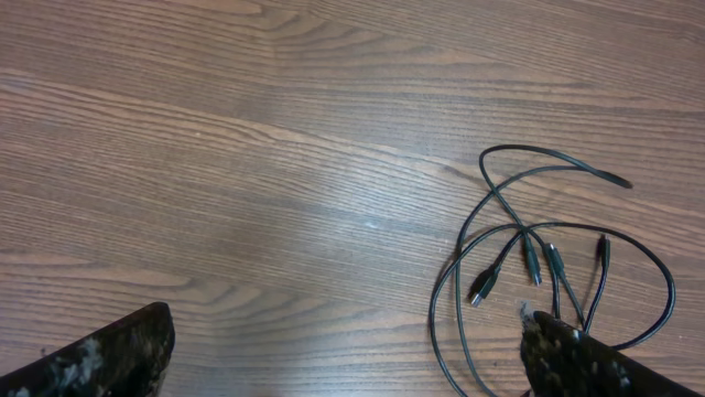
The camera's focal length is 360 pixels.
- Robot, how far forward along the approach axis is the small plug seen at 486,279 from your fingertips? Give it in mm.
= 224
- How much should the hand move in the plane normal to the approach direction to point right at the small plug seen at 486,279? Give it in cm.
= right: 13.7, down: 16.4
